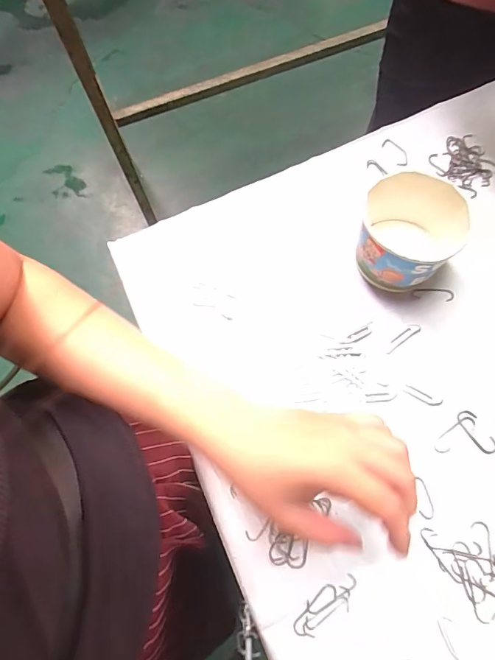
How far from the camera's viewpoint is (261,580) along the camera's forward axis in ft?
1.101

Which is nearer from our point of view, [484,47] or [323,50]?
[484,47]

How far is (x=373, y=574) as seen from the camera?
1.092 feet

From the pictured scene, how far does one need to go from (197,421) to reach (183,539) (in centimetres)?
12.2

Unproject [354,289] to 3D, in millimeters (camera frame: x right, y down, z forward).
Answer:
(108, -41, 426)

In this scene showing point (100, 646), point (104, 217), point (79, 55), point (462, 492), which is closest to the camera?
point (100, 646)

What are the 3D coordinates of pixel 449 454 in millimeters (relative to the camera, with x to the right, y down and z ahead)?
(174, 107, 363)

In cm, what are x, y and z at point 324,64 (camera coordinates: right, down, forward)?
(26.5, -91.4, 145.0)

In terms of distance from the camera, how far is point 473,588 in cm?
32.6

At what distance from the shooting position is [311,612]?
326mm

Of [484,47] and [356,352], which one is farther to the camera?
[484,47]

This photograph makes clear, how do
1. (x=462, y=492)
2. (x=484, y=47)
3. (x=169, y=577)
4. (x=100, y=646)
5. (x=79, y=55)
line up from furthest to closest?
1. (x=79, y=55)
2. (x=484, y=47)
3. (x=462, y=492)
4. (x=169, y=577)
5. (x=100, y=646)

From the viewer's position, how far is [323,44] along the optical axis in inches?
50.64

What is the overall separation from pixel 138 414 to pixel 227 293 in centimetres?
19.9

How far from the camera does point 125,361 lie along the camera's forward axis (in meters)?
0.266

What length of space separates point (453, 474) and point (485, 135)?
0.385m

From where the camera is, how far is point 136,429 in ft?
1.023

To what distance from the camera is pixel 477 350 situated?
15.72 inches

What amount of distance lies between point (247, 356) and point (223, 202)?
188 mm

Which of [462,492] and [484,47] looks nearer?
[462,492]

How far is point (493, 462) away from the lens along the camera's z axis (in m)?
0.358

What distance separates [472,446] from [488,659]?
15.4cm

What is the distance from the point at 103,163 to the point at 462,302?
155.2cm
